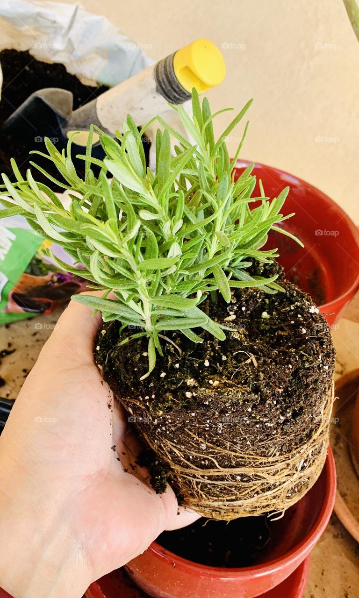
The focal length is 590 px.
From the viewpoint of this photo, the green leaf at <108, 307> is 247 mm away.
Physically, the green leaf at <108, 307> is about 31 mm in length.
